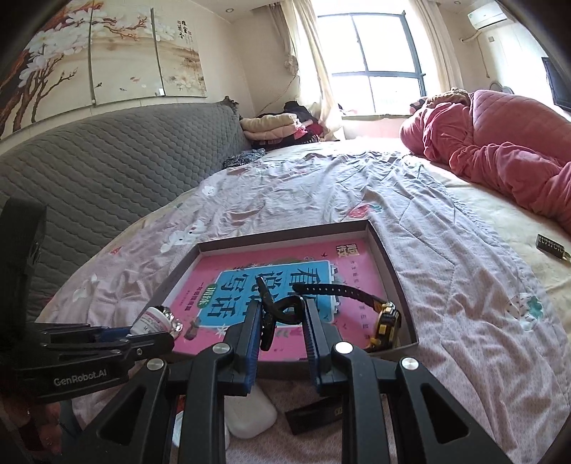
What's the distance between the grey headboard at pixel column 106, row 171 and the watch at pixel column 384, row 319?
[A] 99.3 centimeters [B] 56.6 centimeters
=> A
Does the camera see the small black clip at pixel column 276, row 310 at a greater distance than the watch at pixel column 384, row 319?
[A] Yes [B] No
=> B
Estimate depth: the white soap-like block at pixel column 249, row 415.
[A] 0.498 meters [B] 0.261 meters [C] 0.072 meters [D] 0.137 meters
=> D
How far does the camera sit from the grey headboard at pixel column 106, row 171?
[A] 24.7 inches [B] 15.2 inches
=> A
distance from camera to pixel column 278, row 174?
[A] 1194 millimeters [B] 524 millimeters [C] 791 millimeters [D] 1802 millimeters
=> C
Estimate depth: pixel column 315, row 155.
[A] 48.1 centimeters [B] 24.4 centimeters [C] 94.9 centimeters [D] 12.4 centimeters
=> C
